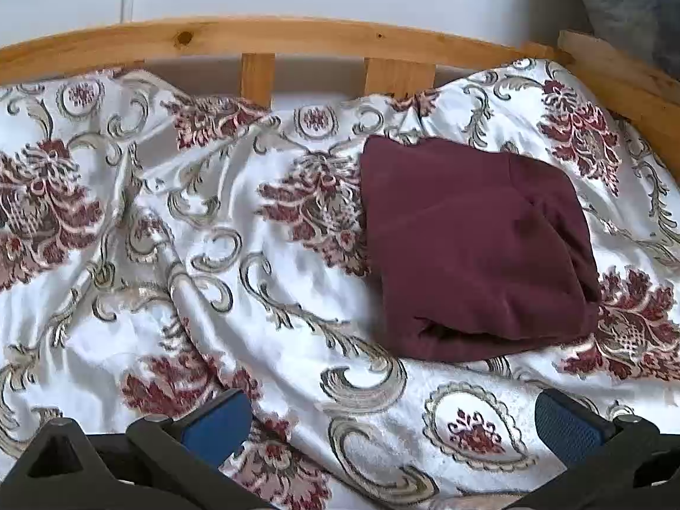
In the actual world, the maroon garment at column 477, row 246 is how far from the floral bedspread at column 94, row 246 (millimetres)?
That's roughly 335 mm.
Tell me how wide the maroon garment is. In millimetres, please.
Looks like 202 mm.
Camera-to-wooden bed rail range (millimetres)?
It's about 528 mm away.
